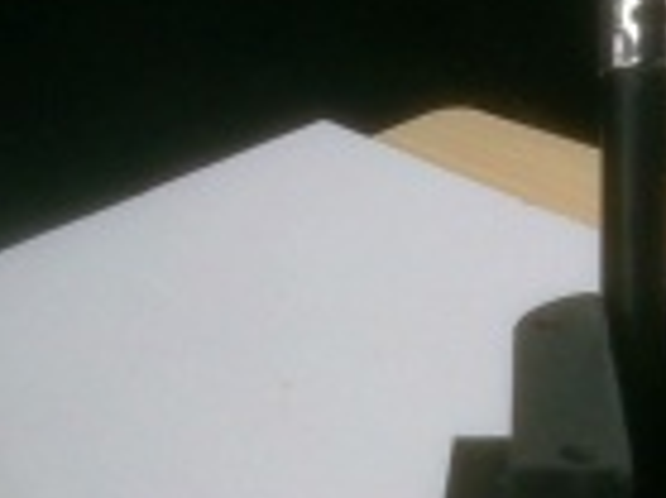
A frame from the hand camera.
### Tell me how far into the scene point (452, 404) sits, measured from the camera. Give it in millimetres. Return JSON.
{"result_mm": 380}

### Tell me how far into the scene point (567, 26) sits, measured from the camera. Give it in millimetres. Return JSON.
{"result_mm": 1312}

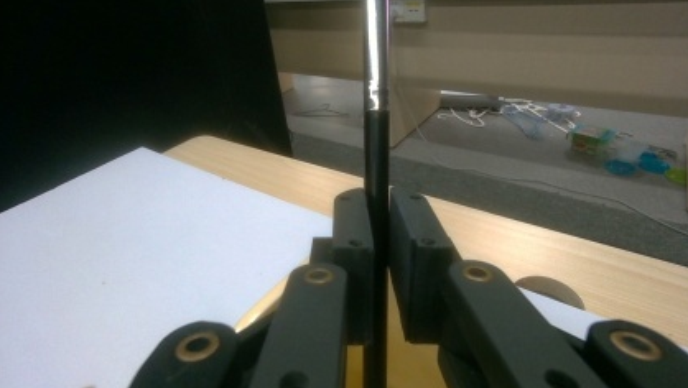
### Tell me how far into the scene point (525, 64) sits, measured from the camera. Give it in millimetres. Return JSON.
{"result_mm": 1153}

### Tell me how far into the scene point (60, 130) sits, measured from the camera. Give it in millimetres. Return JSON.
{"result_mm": 845}

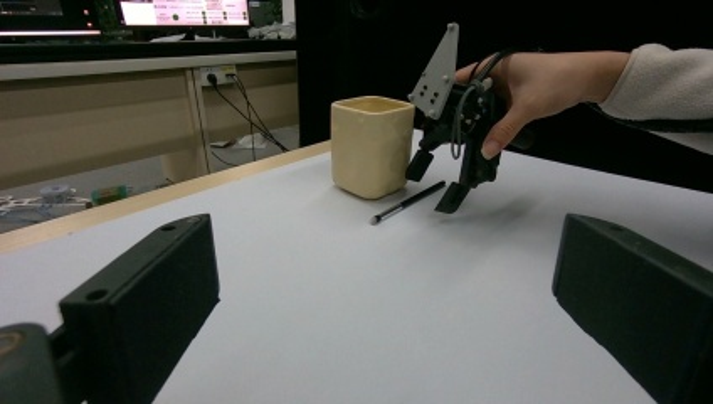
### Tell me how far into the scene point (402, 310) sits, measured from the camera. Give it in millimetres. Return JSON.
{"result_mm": 290}

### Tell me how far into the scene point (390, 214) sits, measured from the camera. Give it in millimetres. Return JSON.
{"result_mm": 432}

